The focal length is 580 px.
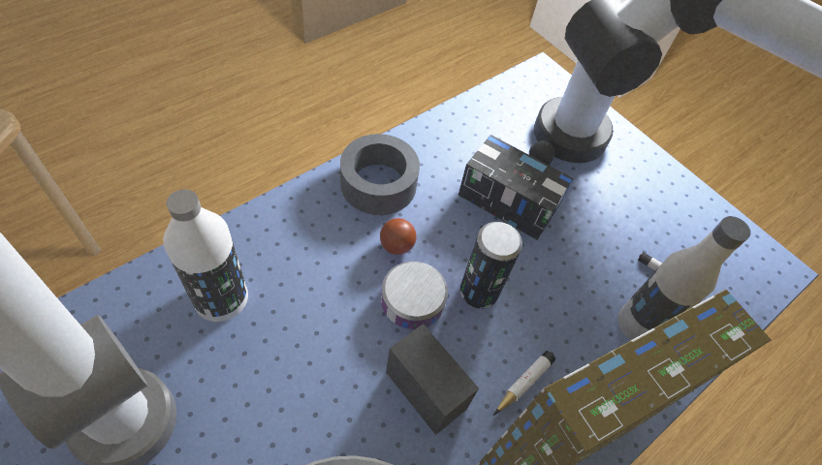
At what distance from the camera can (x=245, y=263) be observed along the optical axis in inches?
30.43

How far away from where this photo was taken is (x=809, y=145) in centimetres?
190.7

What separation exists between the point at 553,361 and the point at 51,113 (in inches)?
64.63

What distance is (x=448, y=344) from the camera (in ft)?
2.413

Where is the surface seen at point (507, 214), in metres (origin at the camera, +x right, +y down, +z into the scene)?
(0.139, -0.026, 0.833)

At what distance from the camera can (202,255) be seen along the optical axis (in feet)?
1.975

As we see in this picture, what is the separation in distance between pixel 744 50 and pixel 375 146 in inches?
75.68

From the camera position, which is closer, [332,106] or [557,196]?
[557,196]

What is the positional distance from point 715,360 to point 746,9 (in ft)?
1.614

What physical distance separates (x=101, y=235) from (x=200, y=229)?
1064 mm

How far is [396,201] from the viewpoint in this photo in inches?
32.15

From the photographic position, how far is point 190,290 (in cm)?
66.0

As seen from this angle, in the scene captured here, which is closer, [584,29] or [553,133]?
[584,29]

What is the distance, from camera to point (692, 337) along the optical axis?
468 mm

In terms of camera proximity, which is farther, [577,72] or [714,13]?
[577,72]

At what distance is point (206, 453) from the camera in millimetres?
638

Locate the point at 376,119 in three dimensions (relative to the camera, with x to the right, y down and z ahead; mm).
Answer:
(-107, -350, 1794)
